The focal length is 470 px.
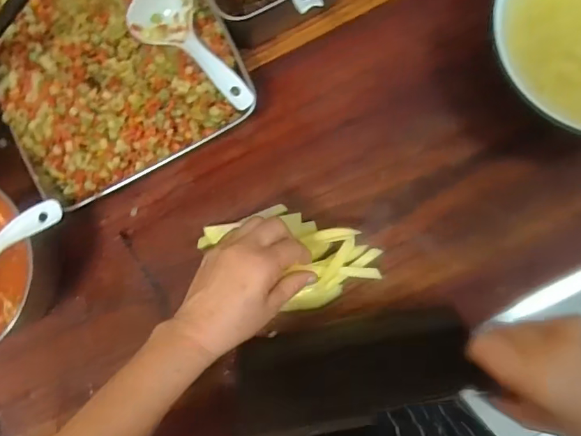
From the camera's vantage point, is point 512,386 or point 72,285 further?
point 72,285

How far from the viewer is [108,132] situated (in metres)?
0.461

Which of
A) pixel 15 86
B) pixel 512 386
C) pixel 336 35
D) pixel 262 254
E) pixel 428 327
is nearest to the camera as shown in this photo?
pixel 512 386

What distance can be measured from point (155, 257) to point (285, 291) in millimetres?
172

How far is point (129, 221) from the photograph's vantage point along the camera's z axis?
495 mm

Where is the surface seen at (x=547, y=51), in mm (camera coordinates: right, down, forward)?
(226, -144, 429)

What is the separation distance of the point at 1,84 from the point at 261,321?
1.146ft

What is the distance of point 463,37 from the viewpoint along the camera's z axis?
0.505m

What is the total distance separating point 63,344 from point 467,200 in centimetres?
44.2

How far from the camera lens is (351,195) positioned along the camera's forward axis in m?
0.498

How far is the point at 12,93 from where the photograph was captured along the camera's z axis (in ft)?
1.527

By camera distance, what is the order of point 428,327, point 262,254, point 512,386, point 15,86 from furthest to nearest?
1. point 15,86
2. point 428,327
3. point 262,254
4. point 512,386

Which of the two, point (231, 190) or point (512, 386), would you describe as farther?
point (231, 190)

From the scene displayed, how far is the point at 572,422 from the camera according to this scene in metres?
0.280

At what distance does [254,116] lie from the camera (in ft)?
1.682

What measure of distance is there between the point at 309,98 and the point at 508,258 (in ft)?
0.877

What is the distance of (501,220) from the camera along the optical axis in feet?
1.587

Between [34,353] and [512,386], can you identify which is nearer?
[512,386]

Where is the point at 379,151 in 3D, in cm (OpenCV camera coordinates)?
(9.2, -6.8, 49.9)

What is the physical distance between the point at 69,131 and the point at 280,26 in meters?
0.244

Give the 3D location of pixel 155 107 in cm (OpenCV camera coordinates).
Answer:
(-12.6, -10.2, 45.0)

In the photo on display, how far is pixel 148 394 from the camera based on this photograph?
0.319 m

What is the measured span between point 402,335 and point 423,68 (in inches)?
10.91
